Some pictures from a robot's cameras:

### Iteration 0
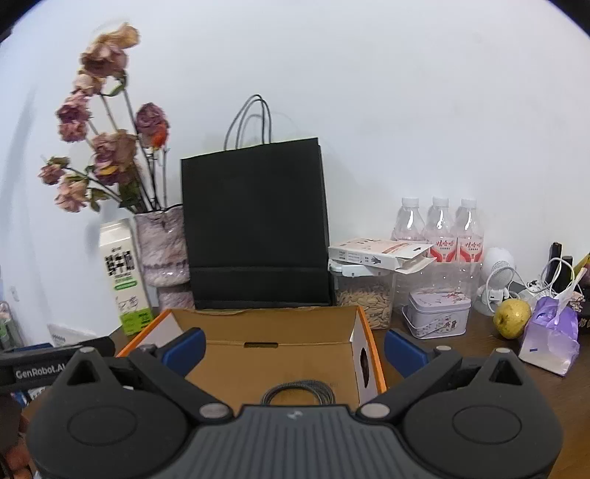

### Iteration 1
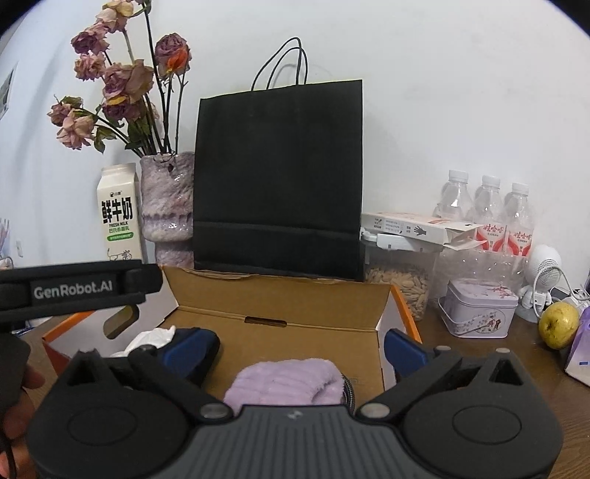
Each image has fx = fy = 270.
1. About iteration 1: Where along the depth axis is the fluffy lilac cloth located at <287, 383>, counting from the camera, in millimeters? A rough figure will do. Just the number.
158
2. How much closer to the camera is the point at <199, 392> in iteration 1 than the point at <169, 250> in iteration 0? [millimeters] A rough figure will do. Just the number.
418
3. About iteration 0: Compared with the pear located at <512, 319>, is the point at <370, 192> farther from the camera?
yes
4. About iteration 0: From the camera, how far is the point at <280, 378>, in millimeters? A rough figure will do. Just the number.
374
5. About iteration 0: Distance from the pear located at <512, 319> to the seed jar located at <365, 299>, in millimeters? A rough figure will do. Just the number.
269
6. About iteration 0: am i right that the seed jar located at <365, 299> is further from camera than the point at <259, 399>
yes
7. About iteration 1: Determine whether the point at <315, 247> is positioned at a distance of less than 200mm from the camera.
no
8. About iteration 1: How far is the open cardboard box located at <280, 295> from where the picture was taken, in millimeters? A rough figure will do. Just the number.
358
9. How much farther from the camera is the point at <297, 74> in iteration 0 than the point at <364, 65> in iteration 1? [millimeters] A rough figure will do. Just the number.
83
